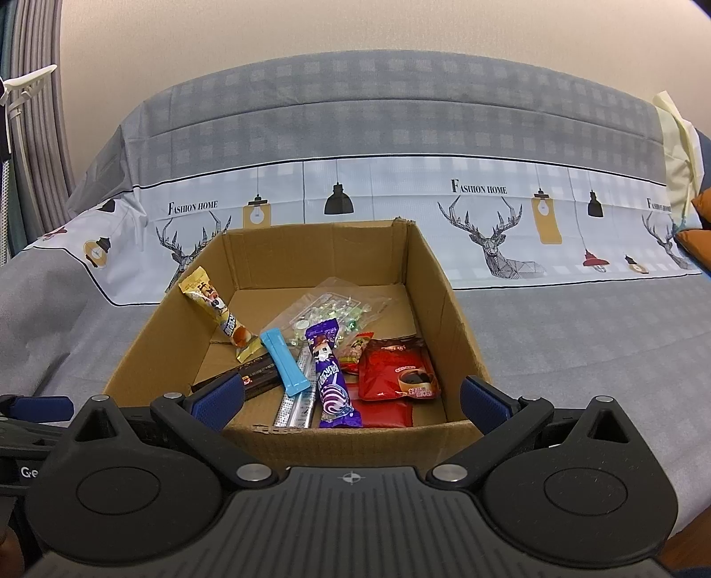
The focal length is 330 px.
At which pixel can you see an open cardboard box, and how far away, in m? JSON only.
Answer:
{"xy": [445, 287], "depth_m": 0.311}

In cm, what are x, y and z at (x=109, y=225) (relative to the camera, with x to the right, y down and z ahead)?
(-53.5, -16.2, 57.7)

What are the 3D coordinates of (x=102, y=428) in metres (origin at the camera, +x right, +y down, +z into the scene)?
(-0.072, 0.037, 0.070)

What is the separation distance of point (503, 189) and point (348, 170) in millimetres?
343

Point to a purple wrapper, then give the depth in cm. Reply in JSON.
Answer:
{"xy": [332, 377], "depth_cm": 30.9}

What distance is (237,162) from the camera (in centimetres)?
66.2

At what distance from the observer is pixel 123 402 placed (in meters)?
0.221

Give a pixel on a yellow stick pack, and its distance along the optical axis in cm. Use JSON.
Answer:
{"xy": [220, 315], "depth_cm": 36.6}

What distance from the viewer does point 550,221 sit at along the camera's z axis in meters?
0.648

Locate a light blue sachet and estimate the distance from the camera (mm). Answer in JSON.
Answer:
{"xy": [285, 360], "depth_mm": 351}

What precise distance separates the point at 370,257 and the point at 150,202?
56.5 cm

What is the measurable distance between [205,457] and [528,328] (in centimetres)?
48.6

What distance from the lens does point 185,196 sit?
0.667 metres

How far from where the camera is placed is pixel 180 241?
66.5 centimetres

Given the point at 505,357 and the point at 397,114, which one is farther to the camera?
the point at 397,114

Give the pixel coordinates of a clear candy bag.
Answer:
[328, 307]

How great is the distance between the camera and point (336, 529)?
0.044 metres

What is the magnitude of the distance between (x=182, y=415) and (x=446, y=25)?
3.218ft

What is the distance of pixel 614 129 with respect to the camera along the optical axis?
60.4cm

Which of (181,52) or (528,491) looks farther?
(181,52)

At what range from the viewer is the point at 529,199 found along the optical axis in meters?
0.654

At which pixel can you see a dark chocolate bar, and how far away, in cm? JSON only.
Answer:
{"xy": [262, 377], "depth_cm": 34.0}

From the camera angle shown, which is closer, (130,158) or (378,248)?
(378,248)
